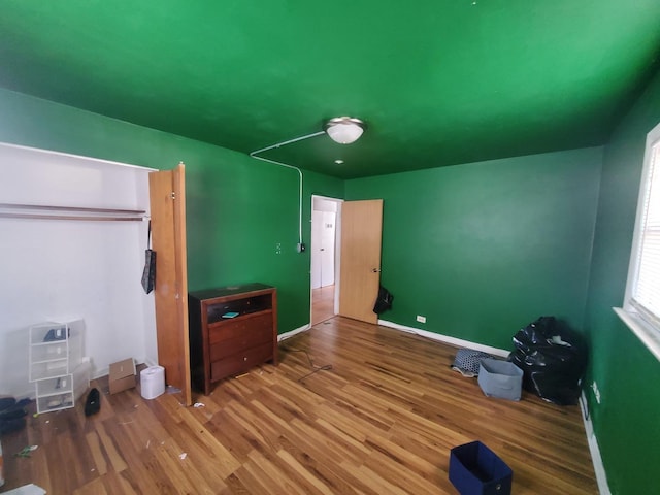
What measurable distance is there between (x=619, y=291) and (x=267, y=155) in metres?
3.30

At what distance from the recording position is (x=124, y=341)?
252cm

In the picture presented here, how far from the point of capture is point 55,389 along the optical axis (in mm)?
2039

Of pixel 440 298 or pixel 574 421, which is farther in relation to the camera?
pixel 440 298

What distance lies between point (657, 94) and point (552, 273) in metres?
2.00

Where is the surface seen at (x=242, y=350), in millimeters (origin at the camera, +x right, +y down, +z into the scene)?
(-878, 1034, 2514)

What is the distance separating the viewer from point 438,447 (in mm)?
1778

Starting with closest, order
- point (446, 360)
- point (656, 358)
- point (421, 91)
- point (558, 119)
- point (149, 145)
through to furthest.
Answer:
1. point (656, 358)
2. point (421, 91)
3. point (558, 119)
4. point (149, 145)
5. point (446, 360)

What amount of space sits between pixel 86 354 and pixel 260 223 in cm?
207

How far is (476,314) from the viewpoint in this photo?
3236mm

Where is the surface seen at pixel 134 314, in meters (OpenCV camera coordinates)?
(-2.01, 0.68, 2.56)

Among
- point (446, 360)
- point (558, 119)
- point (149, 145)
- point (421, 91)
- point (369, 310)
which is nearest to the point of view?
point (421, 91)

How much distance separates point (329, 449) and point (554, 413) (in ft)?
6.51

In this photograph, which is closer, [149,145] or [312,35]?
[312,35]

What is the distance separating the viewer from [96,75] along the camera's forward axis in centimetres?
145

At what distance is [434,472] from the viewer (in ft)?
5.20

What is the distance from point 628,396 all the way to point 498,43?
1.86m

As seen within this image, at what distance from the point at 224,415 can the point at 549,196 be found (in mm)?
3881

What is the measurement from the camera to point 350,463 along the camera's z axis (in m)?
1.64

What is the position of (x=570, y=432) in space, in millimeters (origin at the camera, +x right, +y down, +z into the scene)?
(1871, 1438, 1938)

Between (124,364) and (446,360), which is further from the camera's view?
(446,360)

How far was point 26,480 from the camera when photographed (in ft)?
4.79

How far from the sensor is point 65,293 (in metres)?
2.19
